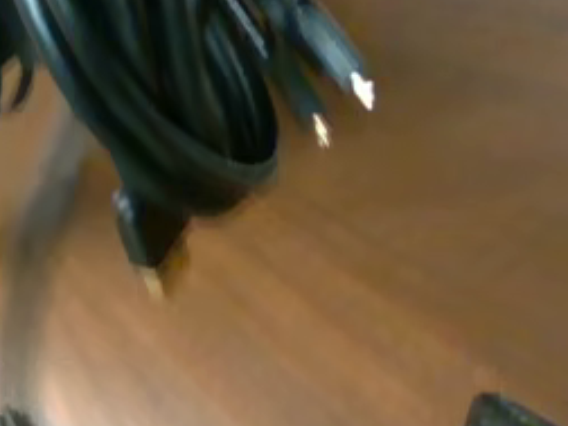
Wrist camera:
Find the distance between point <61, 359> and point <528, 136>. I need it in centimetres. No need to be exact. I get 50 cm.
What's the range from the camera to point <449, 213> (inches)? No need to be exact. Roughly 27 in.
